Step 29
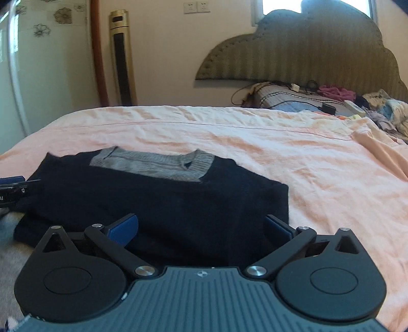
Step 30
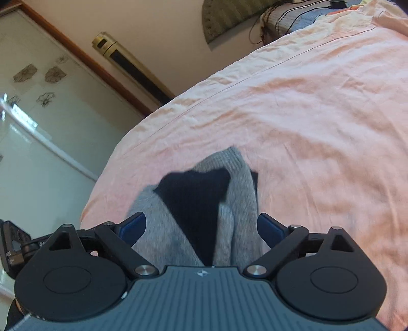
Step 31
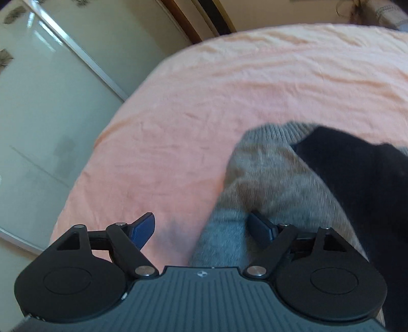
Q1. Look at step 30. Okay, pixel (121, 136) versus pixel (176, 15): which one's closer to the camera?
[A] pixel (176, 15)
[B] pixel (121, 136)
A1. [A]

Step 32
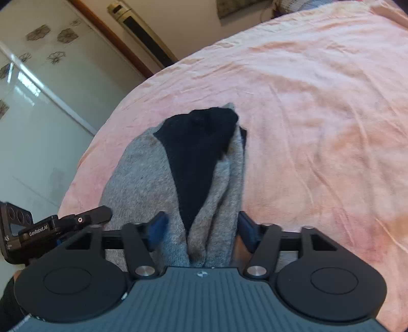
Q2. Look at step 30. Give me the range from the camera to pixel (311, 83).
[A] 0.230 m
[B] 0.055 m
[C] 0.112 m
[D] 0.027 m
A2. [A]

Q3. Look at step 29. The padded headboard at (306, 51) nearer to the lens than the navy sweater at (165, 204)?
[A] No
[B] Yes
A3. [A]

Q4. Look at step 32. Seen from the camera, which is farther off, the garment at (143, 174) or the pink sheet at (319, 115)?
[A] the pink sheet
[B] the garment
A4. [B]

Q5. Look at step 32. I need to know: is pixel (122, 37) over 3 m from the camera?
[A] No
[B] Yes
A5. [A]

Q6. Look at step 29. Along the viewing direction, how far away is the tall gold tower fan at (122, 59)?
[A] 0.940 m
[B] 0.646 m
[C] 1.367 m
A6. [A]

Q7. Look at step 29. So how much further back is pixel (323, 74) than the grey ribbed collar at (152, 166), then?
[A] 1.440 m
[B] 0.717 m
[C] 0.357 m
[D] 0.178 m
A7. [B]

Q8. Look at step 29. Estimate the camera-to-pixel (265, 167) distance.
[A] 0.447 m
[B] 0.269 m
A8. [B]

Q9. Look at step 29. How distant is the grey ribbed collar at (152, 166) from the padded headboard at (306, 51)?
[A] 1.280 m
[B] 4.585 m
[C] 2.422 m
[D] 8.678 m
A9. [A]

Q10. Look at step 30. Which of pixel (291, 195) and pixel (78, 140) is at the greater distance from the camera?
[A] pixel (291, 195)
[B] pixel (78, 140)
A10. [B]

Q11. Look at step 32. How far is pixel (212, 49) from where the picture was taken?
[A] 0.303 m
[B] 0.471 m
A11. [B]

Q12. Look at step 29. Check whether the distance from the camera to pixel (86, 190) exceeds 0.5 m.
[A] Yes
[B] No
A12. [B]

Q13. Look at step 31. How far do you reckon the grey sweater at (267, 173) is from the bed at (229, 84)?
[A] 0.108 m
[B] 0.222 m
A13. [B]

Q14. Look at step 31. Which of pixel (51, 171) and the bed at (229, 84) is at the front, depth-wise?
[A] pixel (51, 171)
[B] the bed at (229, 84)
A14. [B]

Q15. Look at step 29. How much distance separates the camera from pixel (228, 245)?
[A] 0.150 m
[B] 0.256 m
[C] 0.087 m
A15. [A]

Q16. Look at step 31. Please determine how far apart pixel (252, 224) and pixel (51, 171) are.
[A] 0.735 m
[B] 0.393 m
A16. [A]

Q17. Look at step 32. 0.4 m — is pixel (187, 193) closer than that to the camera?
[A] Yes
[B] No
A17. [A]

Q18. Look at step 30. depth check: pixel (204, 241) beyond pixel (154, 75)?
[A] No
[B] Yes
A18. [A]

